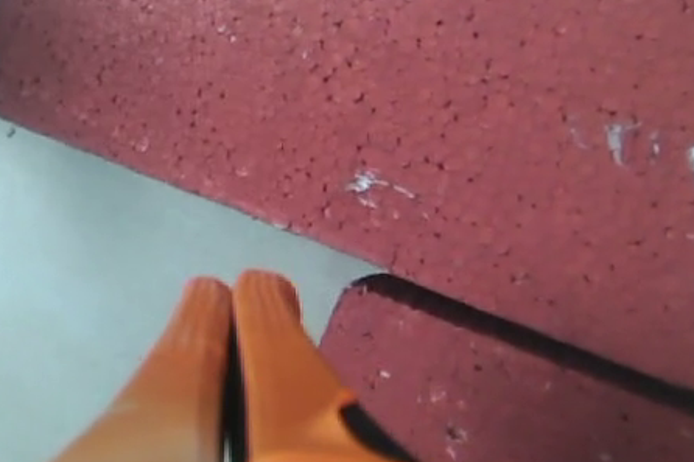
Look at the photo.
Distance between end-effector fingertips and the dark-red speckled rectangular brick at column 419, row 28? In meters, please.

about 0.088 m

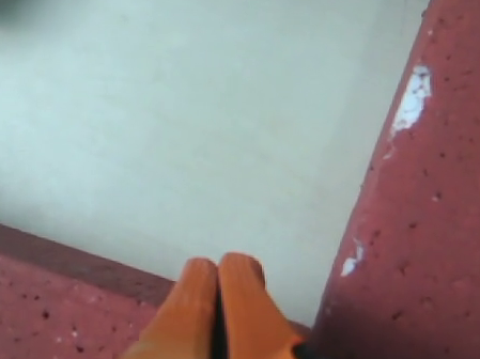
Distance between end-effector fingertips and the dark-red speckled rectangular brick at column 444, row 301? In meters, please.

about 0.050 m

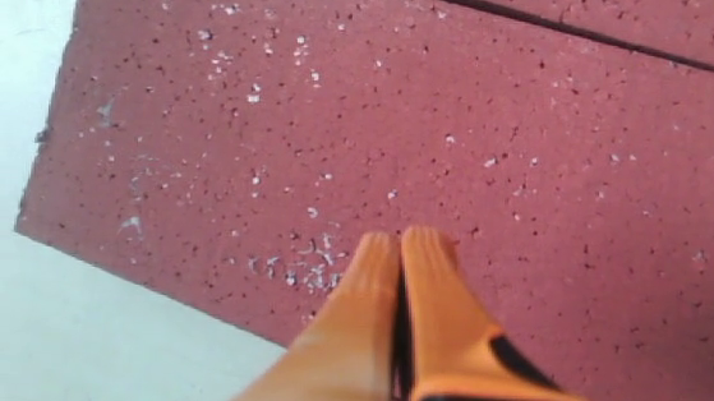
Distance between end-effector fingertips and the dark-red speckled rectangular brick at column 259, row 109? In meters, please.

about 0.102 m

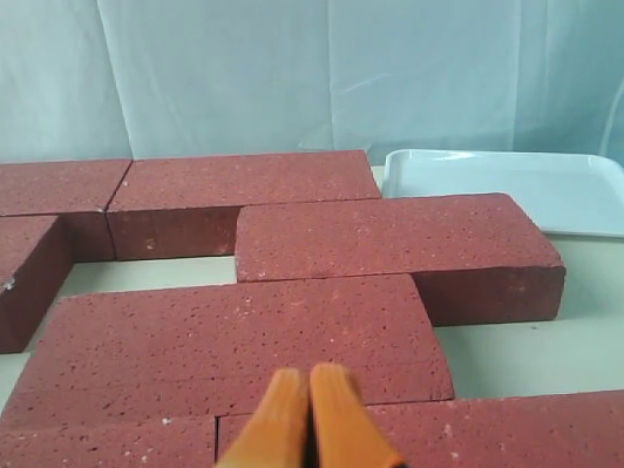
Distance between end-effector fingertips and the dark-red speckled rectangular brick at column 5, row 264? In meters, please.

about 0.381 m

